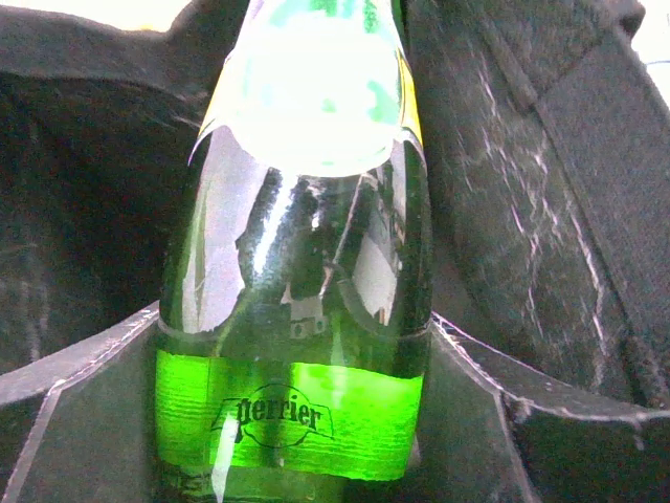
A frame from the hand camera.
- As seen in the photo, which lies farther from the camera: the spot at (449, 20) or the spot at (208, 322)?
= spot at (449, 20)
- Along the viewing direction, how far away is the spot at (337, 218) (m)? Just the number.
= 0.092
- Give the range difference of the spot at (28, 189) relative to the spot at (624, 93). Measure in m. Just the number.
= 0.054
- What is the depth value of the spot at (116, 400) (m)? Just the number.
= 0.092
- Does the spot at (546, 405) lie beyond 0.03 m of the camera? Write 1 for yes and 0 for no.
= 1
